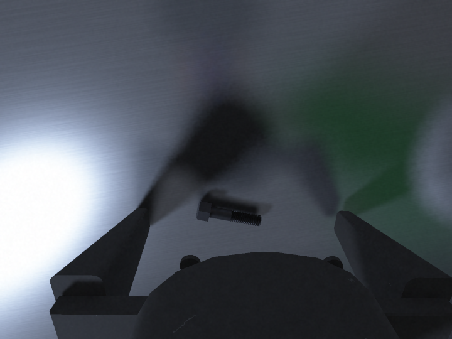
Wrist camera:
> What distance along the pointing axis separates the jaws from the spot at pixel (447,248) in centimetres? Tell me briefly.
Looks like 0.9 centimeters.
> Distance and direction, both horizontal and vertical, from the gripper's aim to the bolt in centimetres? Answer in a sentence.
Shift 0.8 centimeters to the left and 0.5 centimeters up.
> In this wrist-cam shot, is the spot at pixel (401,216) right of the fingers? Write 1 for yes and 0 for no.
1
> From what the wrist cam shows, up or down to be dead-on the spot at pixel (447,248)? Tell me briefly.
Down, in the image.
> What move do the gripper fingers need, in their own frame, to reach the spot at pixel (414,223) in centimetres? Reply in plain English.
8.2 centimeters to the right, 0.7 centimeters down and 0.7 centimeters forward, relative to the hand.
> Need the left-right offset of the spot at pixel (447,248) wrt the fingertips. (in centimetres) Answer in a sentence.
My estimate is 10.6 centimeters to the right.
